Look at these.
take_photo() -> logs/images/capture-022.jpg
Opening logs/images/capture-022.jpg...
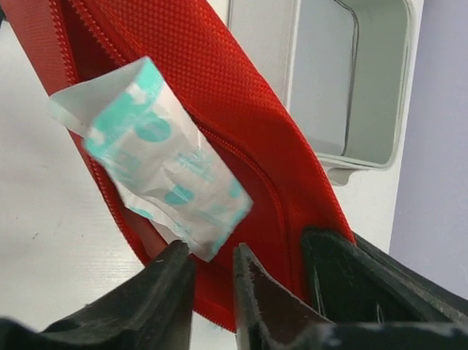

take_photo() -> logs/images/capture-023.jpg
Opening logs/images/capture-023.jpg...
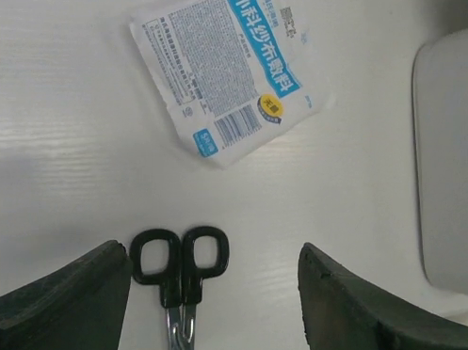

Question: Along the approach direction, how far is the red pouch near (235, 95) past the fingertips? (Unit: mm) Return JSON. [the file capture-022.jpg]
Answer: {"value_mm": 15}

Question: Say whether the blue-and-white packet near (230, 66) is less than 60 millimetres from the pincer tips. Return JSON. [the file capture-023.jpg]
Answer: {"value": false}

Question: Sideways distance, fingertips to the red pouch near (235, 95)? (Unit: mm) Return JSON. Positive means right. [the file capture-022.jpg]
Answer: {"right_mm": 8}

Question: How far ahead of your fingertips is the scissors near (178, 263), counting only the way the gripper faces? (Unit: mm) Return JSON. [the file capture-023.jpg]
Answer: {"value_mm": 44}

